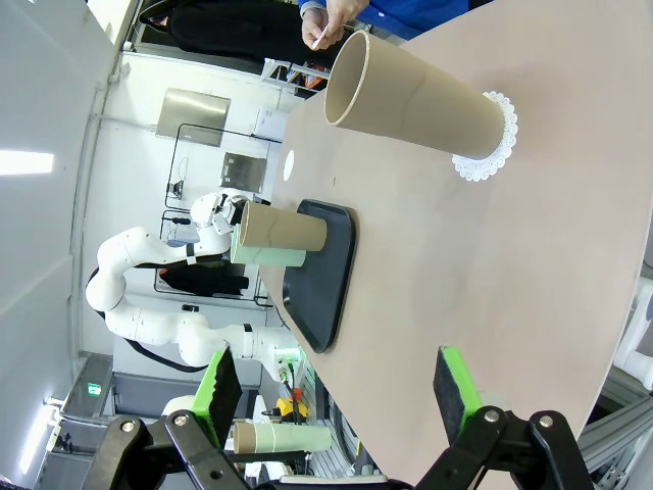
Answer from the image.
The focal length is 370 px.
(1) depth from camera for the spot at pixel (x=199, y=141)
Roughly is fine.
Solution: Roughly 13 ft
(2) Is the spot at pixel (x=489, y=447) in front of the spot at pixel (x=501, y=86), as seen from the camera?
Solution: Yes
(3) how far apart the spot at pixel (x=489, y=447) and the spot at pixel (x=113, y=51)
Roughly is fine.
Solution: Roughly 15 ft
